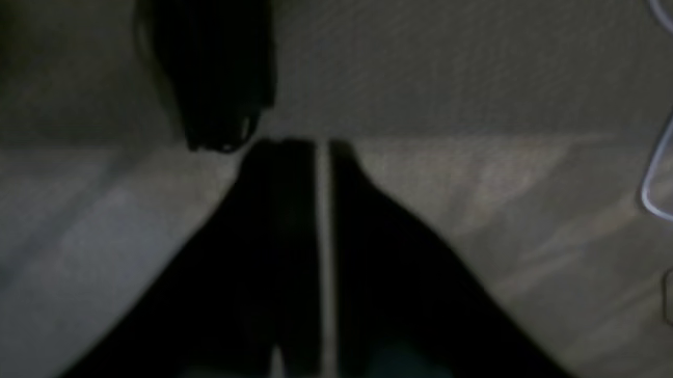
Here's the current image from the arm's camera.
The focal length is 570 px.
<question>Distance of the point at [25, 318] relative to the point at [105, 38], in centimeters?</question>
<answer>About 58.0 centimeters.</answer>
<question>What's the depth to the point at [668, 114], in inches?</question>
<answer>About 27.8 inches.</answer>
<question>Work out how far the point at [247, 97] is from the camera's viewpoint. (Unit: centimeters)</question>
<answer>About 62.3 centimeters.</answer>
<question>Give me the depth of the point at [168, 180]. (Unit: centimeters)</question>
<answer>About 75.9 centimeters.</answer>
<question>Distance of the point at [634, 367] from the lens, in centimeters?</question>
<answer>About 108.8 centimeters.</answer>
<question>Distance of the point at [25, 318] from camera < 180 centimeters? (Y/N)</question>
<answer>Y.</answer>
